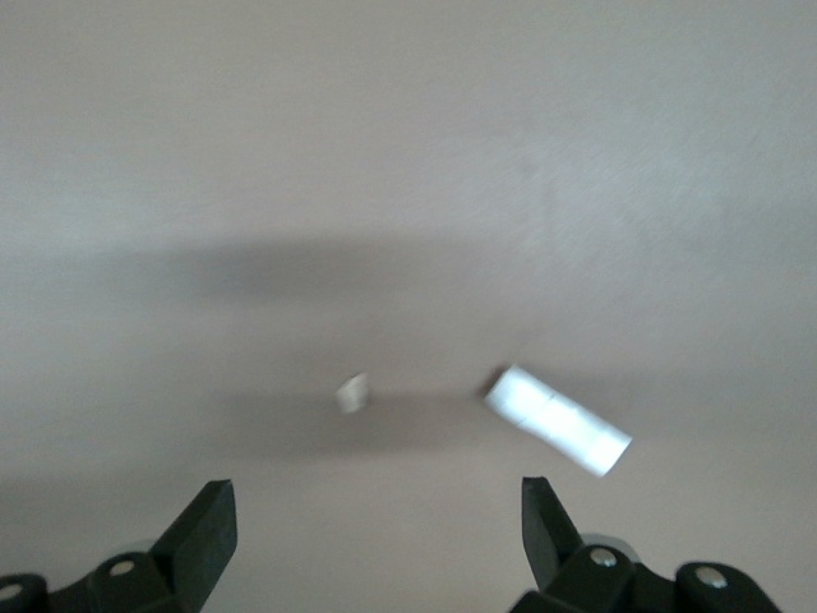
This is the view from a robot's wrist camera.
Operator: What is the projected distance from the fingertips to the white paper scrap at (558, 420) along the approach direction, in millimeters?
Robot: 74 millimeters or so.
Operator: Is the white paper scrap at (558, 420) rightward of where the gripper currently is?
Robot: Yes
